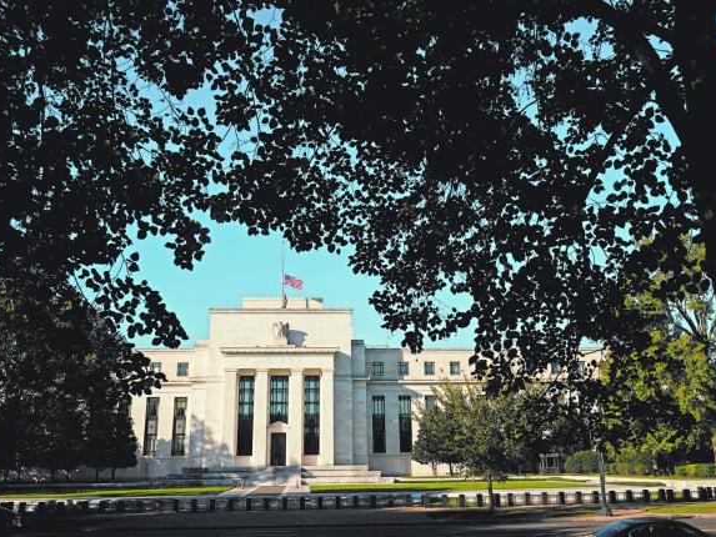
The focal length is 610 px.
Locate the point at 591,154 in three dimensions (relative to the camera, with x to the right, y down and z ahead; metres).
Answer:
(4.08, -2.00, 10.69)

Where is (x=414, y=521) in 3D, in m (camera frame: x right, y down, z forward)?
(2.61, 11.71, 28.42)

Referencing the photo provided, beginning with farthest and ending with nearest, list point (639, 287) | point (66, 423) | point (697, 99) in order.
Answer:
point (66, 423) > point (639, 287) > point (697, 99)

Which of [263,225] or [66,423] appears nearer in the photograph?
[263,225]

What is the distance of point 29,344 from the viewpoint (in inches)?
458

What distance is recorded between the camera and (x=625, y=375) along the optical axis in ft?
38.8

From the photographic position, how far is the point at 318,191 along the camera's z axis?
41.8 ft

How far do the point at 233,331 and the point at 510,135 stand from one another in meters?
71.8

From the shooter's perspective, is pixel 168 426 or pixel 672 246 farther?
pixel 168 426

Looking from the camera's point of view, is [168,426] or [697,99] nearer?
[697,99]

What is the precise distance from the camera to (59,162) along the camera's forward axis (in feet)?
28.3

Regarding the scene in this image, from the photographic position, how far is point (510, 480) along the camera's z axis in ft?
220

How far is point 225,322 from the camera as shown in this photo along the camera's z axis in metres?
79.3

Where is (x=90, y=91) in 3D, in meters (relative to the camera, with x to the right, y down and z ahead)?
(-4.53, -3.00, 10.49)

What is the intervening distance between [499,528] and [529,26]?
2107 cm

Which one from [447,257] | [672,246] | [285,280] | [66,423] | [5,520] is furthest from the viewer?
[285,280]

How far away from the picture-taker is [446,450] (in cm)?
4049

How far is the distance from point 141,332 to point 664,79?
26.9ft

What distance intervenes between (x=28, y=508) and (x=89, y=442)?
27.0 feet

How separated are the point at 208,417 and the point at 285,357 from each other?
12.2 metres

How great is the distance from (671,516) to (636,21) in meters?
26.3

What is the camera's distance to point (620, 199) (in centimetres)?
1093

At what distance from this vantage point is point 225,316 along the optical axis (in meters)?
79.5
